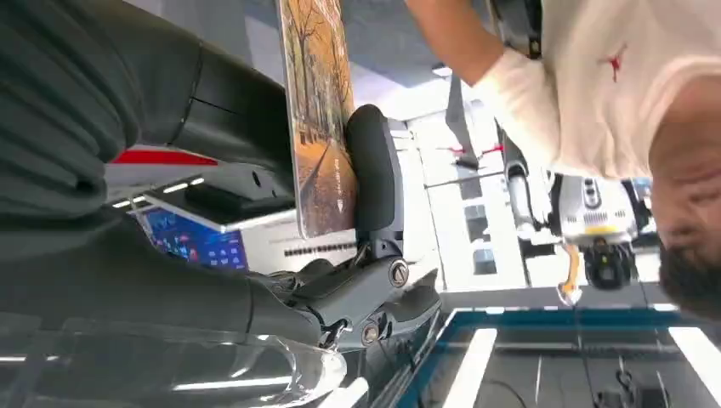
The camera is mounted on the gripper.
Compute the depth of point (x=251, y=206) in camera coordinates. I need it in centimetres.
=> ~116.1 cm.
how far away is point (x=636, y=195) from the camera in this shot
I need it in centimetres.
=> ~158.4 cm.
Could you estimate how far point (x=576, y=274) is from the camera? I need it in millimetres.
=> ~1716 mm.
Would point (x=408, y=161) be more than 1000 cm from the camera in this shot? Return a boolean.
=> False
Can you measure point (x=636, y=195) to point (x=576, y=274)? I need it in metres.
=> ~0.430 m.
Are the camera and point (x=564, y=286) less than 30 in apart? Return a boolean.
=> False
